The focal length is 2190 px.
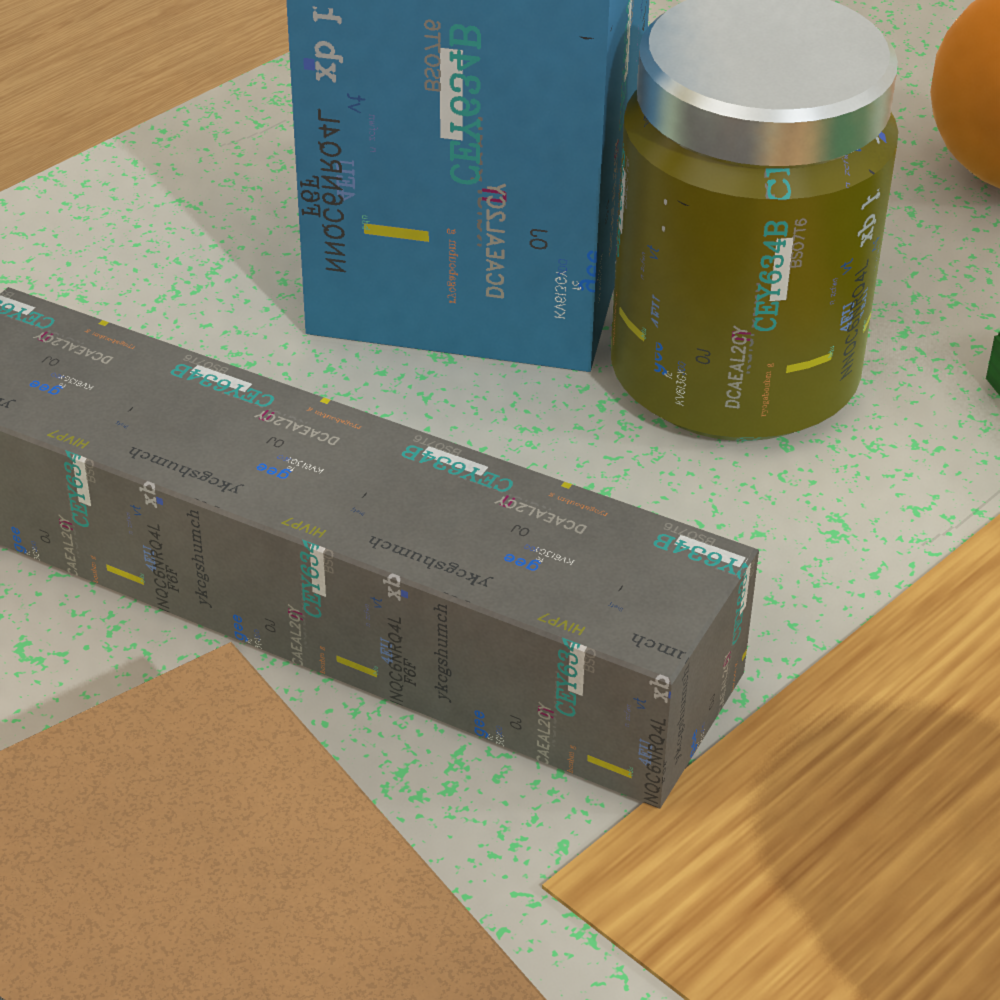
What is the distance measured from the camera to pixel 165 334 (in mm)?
564

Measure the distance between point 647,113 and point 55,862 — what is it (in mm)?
215

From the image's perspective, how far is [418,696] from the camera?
1.507 feet

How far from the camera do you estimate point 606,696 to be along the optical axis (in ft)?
1.412

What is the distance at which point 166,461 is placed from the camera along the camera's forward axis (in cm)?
46.6

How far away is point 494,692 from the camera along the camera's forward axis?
0.446 metres

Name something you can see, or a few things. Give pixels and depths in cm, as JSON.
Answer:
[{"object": "jar", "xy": [752, 213], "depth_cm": 48.4}]

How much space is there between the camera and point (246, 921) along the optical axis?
37.8cm

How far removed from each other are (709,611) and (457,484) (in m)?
0.063

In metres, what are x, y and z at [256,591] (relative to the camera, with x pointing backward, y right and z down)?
(-0.464, -0.052, 0.019)

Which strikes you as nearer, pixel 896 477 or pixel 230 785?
pixel 230 785

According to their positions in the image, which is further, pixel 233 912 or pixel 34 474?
pixel 34 474

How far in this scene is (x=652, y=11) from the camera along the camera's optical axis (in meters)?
0.694

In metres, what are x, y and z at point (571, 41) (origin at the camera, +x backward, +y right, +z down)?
(-0.492, 0.016, -0.103)

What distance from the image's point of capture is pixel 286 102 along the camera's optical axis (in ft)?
2.131

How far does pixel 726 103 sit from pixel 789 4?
0.047 meters

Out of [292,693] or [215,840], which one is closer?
[215,840]

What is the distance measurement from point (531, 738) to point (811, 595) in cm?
8.2
